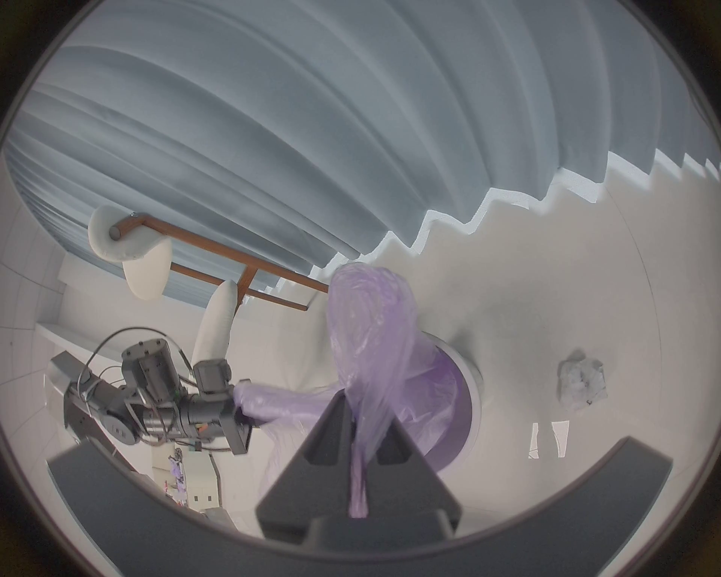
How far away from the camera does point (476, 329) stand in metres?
0.417

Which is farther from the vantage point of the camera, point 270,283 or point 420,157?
point 270,283

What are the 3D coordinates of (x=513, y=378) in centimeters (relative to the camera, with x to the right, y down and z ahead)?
(33.1, 18.7, 32.5)

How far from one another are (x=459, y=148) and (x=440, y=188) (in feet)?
0.346

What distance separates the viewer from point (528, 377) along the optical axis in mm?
303

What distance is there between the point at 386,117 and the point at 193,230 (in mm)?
784

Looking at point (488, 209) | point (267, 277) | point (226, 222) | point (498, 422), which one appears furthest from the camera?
point (267, 277)

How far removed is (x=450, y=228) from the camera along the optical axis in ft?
1.794

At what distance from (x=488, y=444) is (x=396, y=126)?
0.685m

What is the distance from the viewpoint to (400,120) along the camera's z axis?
0.276m

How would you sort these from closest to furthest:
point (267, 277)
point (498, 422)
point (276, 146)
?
point (498, 422)
point (276, 146)
point (267, 277)

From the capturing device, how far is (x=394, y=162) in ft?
1.444

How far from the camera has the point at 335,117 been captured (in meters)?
0.324

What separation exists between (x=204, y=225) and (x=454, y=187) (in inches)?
33.05

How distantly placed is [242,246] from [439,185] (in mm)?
752

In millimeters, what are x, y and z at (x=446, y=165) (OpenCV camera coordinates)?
(183, -262, 341)

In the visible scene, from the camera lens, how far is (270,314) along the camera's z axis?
1.212m

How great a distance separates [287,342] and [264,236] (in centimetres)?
56.5

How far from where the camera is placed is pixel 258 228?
631 mm

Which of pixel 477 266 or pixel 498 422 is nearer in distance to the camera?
pixel 498 422

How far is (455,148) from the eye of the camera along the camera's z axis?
327 mm

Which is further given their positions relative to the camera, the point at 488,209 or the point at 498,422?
the point at 488,209

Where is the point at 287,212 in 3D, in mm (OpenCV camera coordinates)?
(-207, -226, 515)
